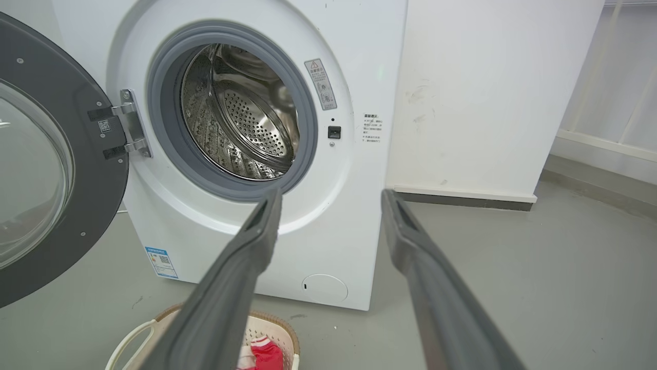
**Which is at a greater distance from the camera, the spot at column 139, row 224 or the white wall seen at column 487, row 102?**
The white wall seen at column 487, row 102.

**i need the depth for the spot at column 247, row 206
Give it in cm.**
56.0 cm.

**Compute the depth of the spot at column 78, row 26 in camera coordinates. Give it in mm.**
422 mm.

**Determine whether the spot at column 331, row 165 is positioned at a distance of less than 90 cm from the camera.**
Yes.

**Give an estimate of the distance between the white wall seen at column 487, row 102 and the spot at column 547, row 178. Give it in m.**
0.789 m.

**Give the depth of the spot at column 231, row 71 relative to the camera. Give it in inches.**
31.8 in.

